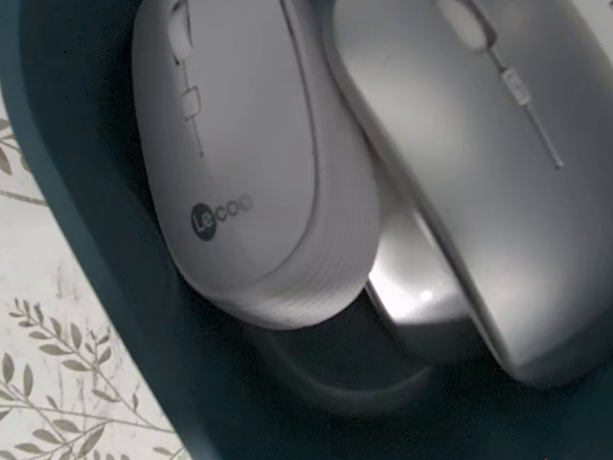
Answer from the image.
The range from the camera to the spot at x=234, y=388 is 5.5 inches.
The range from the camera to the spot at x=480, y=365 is 6.7 inches.
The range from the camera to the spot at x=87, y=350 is 6.7 inches.
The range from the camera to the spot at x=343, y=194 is 4.9 inches.
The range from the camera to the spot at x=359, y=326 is 6.9 inches.
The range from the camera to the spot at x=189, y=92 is 5.0 inches.
